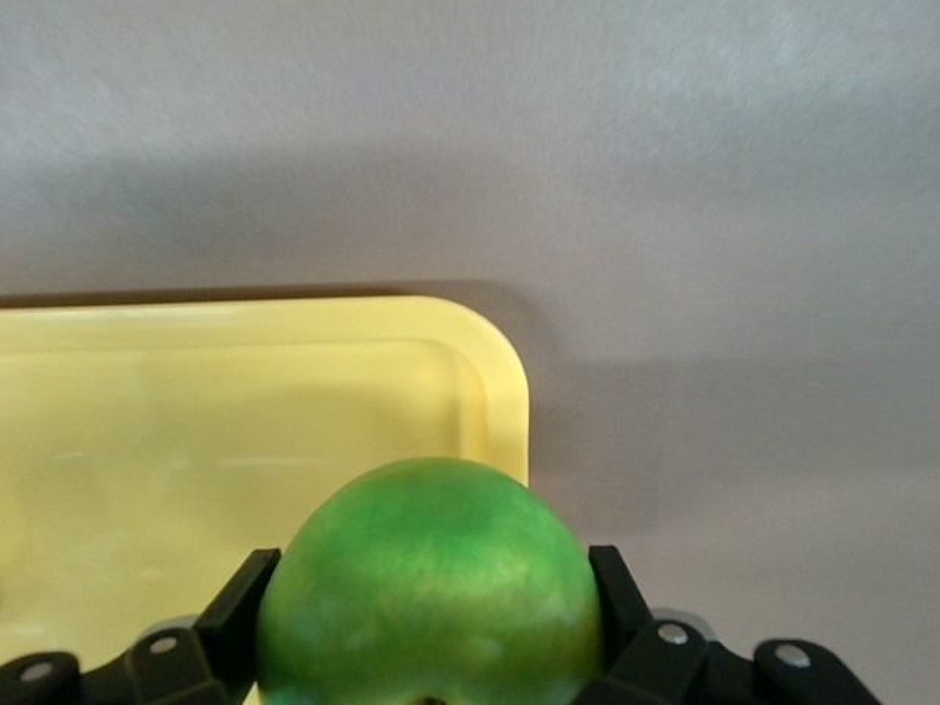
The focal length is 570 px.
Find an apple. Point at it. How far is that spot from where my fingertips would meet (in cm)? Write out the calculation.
Where the fingertips would meet: at (435, 561), depth: about 16.4 cm
Apple: at (432, 586), depth: about 11.1 cm
Ahead = object depth - fingertip depth = 11.1 - 16.4 = -5.3 cm
Right of the fingertips: about 0.3 cm
Down from the fingertips: about -1.4 cm
Distance = sqrt(ahead^2 + right^2 + down^2) = sqrt((-5.3)^2 + 0.3^2 + (-1.4)^2) = 5.5 cm
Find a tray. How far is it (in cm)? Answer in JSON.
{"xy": [174, 434], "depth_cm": 22.3}
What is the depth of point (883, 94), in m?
0.18
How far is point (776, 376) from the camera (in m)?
0.22
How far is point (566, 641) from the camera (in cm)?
11.4
